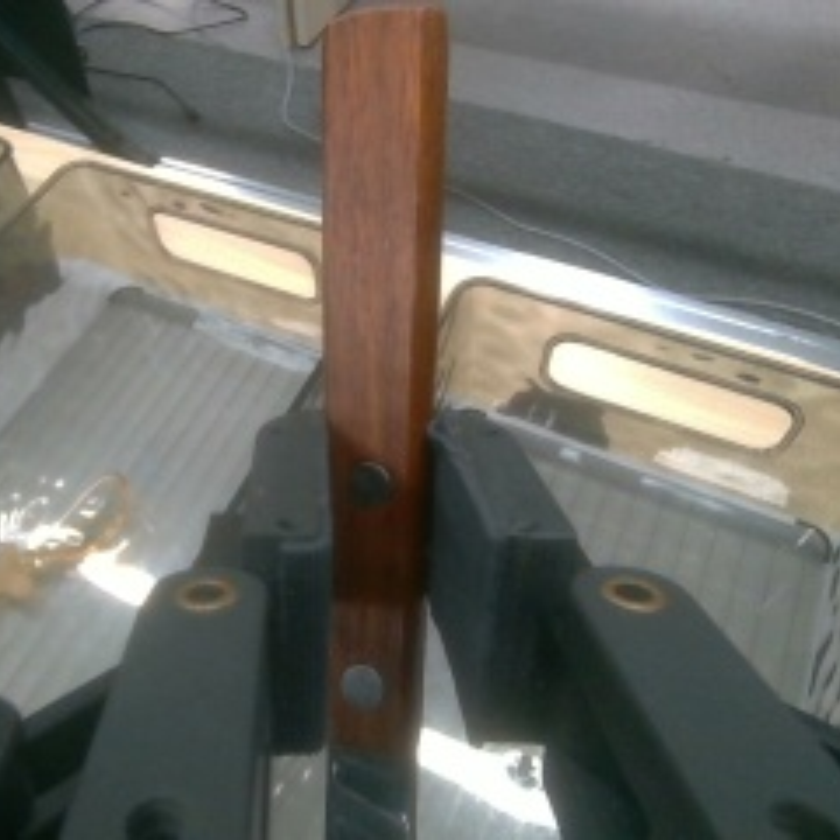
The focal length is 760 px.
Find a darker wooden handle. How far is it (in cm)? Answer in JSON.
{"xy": [386, 43], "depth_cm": 7.8}
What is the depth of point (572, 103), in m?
1.56
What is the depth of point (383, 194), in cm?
8.1
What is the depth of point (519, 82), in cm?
161.8
